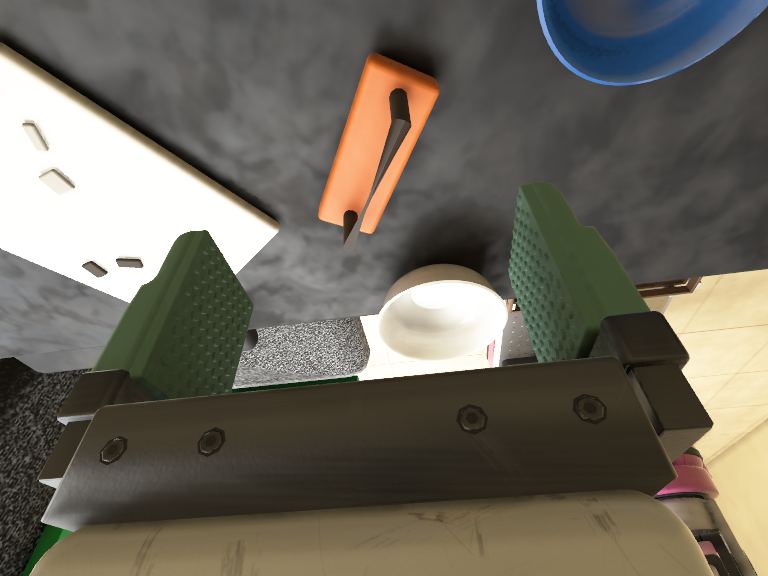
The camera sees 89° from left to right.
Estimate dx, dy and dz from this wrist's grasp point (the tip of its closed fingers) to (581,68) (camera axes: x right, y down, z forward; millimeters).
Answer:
(114, -109, 83)

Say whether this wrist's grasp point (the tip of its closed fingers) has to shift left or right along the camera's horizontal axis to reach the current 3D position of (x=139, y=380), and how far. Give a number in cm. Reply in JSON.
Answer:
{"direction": "left", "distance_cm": 5.0}

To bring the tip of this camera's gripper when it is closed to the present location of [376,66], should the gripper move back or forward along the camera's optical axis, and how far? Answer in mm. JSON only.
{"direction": "forward", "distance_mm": 107}

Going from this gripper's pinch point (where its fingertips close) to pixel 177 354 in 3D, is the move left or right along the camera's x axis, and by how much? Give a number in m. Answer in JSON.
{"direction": "left", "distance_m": 0.047}

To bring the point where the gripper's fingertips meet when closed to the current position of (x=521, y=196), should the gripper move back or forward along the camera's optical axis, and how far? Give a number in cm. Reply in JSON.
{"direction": "back", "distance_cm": 1.9}

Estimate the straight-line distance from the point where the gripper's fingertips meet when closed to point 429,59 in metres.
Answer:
0.187

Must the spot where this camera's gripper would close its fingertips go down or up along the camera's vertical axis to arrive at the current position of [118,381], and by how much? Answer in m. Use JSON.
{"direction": "down", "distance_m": 0.032}

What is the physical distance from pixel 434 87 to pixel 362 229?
12.4 cm

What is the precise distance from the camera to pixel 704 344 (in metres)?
1.853

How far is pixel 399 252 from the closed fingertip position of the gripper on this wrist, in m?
0.248

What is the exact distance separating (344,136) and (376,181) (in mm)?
49

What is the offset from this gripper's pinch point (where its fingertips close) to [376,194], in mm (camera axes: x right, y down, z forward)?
(-1, -61, 174)

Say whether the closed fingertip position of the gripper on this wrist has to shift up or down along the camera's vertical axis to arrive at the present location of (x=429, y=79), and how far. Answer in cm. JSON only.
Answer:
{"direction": "up", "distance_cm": 12.3}

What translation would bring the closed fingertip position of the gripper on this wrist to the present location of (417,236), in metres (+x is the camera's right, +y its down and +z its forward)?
(0.037, -0.036, 0.232)

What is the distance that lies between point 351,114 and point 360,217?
68mm

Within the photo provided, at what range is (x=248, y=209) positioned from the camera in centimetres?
32.4

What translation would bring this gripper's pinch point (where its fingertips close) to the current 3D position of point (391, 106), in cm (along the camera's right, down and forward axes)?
(1.0, -9.8, 10.5)

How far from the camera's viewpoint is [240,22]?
236mm

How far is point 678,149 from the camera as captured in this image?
1.000ft

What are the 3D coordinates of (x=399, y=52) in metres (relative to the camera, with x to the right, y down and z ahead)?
(0.010, -0.151, 0.250)
